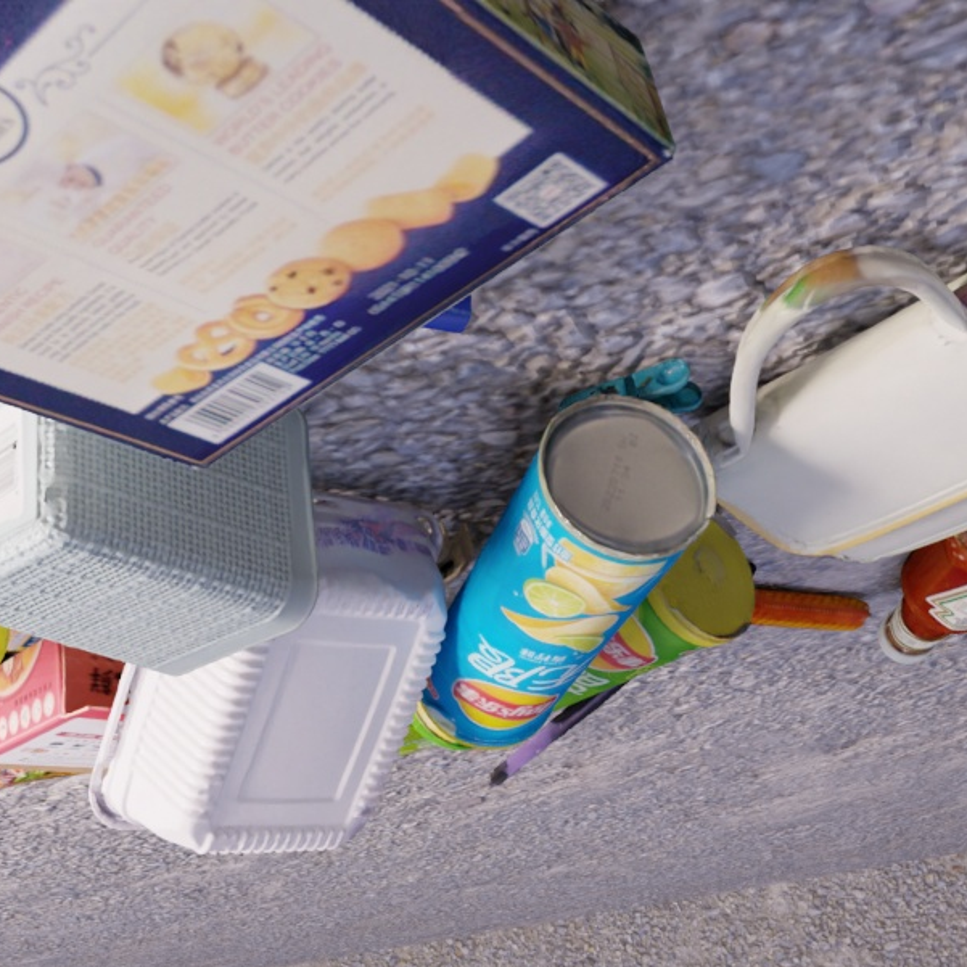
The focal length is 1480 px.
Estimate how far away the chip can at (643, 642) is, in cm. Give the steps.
Edge pixels: (409, 752), (743, 552)
Real size parallel to the image plane ~ 20.5 cm
Size in pixels = sqrt((743 - 409)**2 + (752 - 552)**2) = 389 px
Depth = focal length * real size / size in pixels = 1480 * 20.5 / 389 = 78.0 cm
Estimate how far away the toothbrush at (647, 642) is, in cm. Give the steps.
Edge pixels: (721, 531), (495, 786)
Real size parallel to the image plane ~ 18.7 cm
Size in pixels = sqrt((721 - 495)**2 + (786 - 531)**2) = 341 px
Depth = focal length * real size / size in pixels = 1480 * 18.7 / 341 = 81.2 cm
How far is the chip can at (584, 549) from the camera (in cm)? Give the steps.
Edge pixels: (656, 403), (467, 747)
Real size parallel to the image plane ~ 16.8 cm
Size in pixels = sqrt((656 - 467)**2 + (747 - 403)**2) = 393 px
Depth = focal length * real size / size in pixels = 1480 * 16.8 / 393 = 63.3 cm
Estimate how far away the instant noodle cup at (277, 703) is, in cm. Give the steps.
Edge pixels: (330, 495), (209, 854)
Real size parallel to the image plane ~ 16.6 cm
Size in pixels = sqrt((330 - 209)**2 + (854 - 495)**2) = 379 px
Depth = focal length * real size / size in pixels = 1480 * 16.6 / 379 = 64.8 cm
